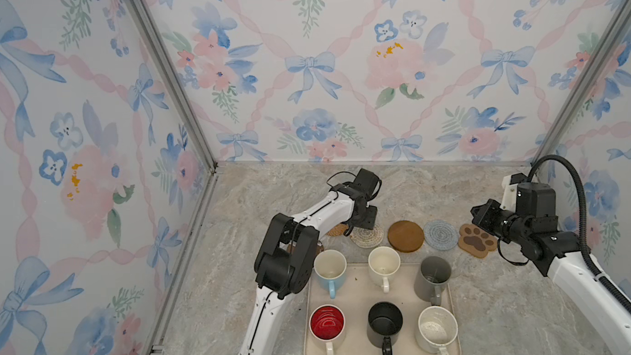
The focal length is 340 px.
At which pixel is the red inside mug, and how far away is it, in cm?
(327, 321), 84.9 cm
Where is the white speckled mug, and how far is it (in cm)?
(437, 327), 85.2 cm
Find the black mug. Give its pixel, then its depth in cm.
(384, 324), 86.0 cm
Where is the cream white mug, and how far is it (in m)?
(383, 261), 0.928 m
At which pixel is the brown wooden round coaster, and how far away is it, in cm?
(405, 236), 104.2 cm
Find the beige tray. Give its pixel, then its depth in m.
(354, 350), 0.833 m
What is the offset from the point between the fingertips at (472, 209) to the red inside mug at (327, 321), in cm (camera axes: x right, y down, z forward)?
-35.8, 27.9, 0.9
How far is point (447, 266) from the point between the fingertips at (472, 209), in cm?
15.6
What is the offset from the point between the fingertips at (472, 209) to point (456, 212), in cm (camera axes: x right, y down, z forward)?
3.7, 1.7, 26.2
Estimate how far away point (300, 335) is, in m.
0.852
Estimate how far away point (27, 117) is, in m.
0.547
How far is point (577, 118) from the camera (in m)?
1.059
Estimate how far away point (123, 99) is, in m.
0.804
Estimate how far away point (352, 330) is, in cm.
86.1
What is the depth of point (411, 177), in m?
1.198
